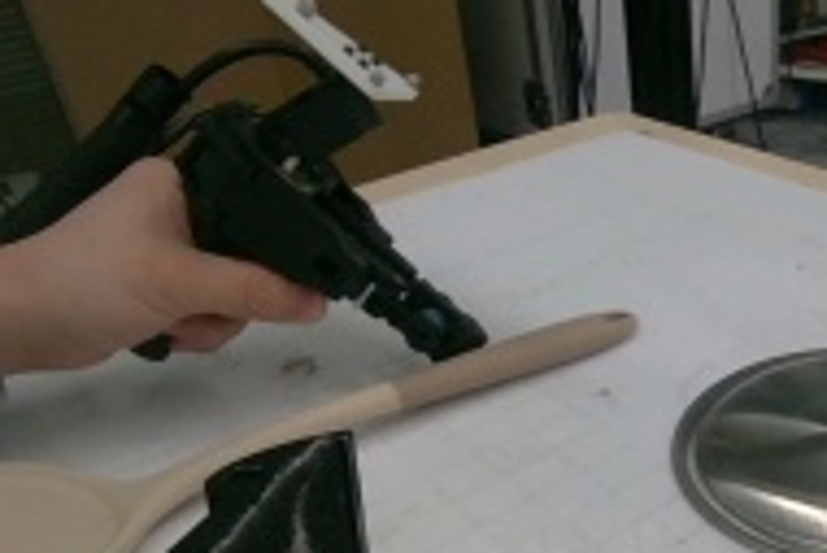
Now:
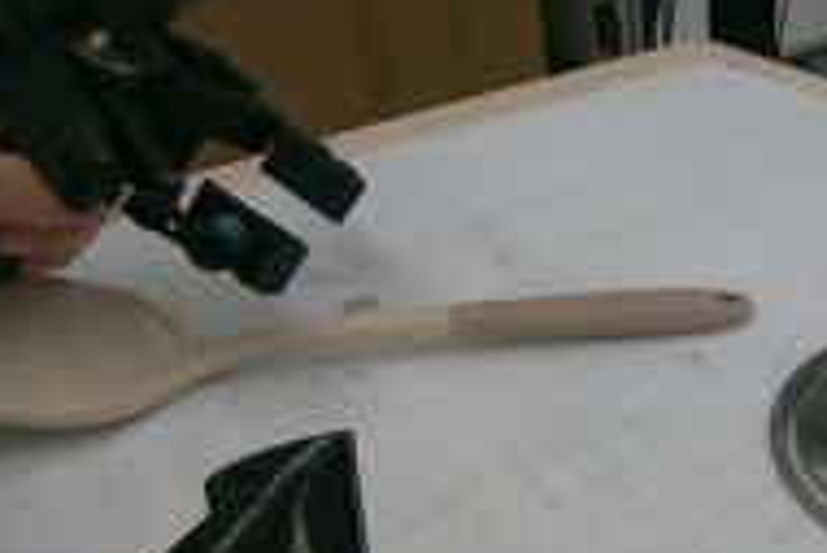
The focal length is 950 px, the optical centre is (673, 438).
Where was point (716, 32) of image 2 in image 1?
[636, 103]
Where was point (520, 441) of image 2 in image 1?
[447, 475]
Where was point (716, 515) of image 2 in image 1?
[623, 527]
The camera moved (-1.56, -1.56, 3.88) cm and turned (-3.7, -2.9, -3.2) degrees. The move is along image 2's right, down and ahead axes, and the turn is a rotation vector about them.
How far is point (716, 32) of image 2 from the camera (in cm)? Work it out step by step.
In image 1: (636, 103)
Lens distortion: small
Corrected for the turn = (636, 103) rotated by (3.7, 2.9, 3.2) degrees = (705, 32)
Shift in x = 705 - 716 = -11 px
Pixels from centre = 705 - 673 = 32 px
Depth = (focal length × move right - pixels from centre × move ahead) / shift = (950 × (-1.56) - 32 × 3.88) / (-11) = (-1482 - 124.16) / (-11) = -1606.16 / (-11) = 146.0 cm
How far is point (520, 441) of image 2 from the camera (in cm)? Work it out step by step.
In image 1: (447, 475)
Lens distortion: small
Corrected for the turn = (447, 475) rotated by (3.7, 2.9, 3.2) degrees = (497, 402)
Shift in y = 402 - 441 = -39 px
Pixels from centre = 402 - 438 = -36 px
Depth = (focal length × move down - pixels from centre × move ahead) / shift = (950 × (-1.56) - (-36) × 3.88) / (-39) = (-1482 - (-139.68)) / (-39) = -1342.32 / (-39) = 34.4 cm
